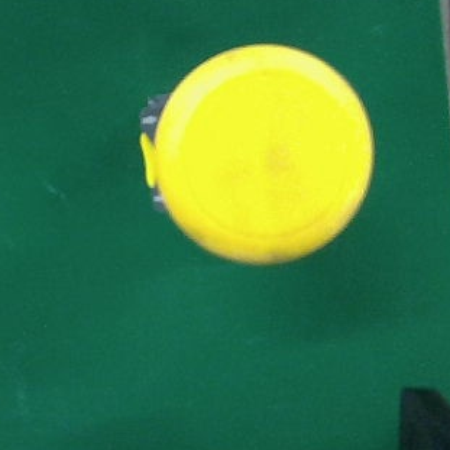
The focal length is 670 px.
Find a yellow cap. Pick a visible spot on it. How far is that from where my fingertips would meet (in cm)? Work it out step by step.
Where the fingertips would meet: at (191, 407), depth ≈ 16.0 cm
Yellow cap: at (259, 161), depth ≈ 13.1 cm
Ahead = object depth - fingertip depth = 13.1 - 16.0 = -2.9 cm
Right of the fingertips ≈ 1.1 cm
Down from the fingertips ≈ -5.8 cm
Straight-line distance = sqrt(ahead^2 + right^2 + down^2) = sqrt((-2.9)^2 + 1.1^2 + (-5.8)^2) = 6.6 cm
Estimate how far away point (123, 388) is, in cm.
19.4
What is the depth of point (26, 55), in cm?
18.4
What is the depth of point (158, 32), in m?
0.184
